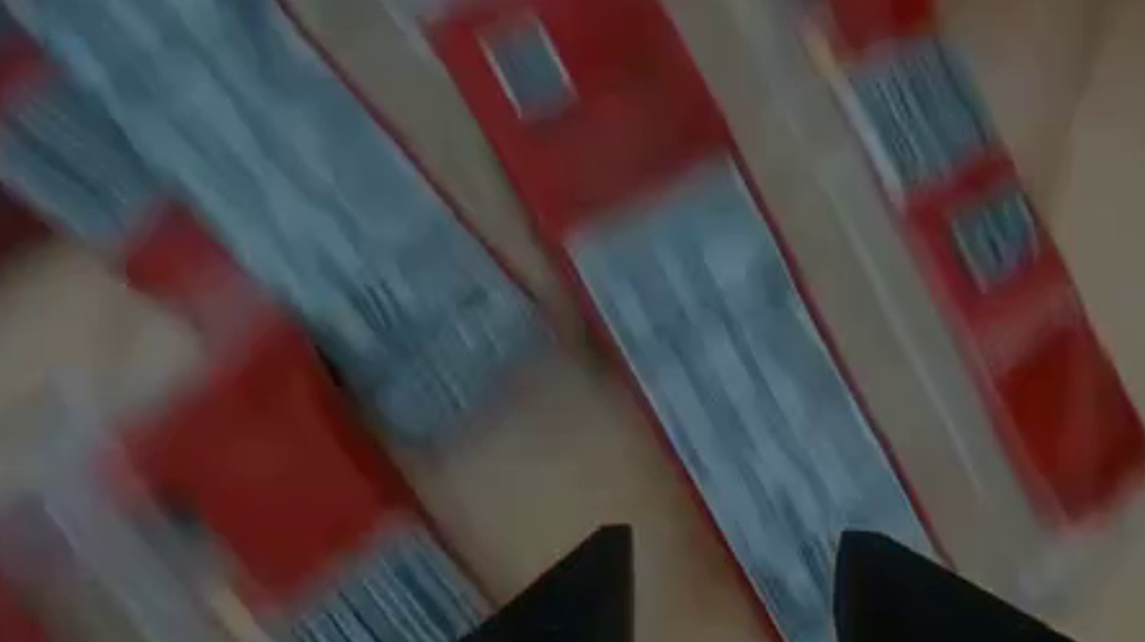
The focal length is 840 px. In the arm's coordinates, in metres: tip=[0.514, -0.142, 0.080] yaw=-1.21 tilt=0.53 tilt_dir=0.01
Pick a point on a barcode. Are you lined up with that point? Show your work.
Barcode: pixel (401, 607)
Where the gripper would land: (649, 561)
Gap right in the image ≈ -0.050 m
Gap up in the image ≈ -0.008 m
Image right, in the arm's axes = (cos(yaw), sin(yaw)) = (cos(-1.21), sin(-1.21)) = (0.353, -0.936)
Image up, in the arm's axes = (-sin(yaw), cos(yaw)) = (0.936, 0.353)
Move = gap right * image right + gap up * image up = -0.050 * (0.353, -0.936) + (-0.008) * (0.936, 0.353) = (-0.025, 0.044) m
Goal = tip + move = (0.514, -0.142) + (-0.025, 0.044) = (0.489, -0.098) m
Distance to move = sqrt((-0.025)^2 + 0.044^2) = 0.051 m
Lined up (within 0.02 m)? 0.051 >= 0.02, so no
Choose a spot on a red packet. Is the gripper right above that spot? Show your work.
Red packet: pixel (1071, 431)
Where the gripper would land: (649, 561)
Gap right in the image ≈ 0.093 m
Gap up in the image ≈ 0.028 m
Image right, in the arm's axes = (cos(yaw), sin(yaw)) = (cos(-1.21), sin(-1.21)) = (0.353, -0.936)
Image up, in the arm's axes = (-sin(yaw), cos(yaw)) = (0.936, 0.353)
Move = gap right * image right + gap up * image up = 0.093 * (0.353, -0.936) + 0.028 * (0.936, 0.353) = (0.059, -0.077) m
Goal = tip + move = (0.514, -0.142) + (0.059, -0.077) = (0.573, -0.219) m
Distance to move = sqrt(0.059^2 + (-0.077)^2) = 0.097 m
Lined up (within 0.02 m)? 0.097 >= 0.02, so no
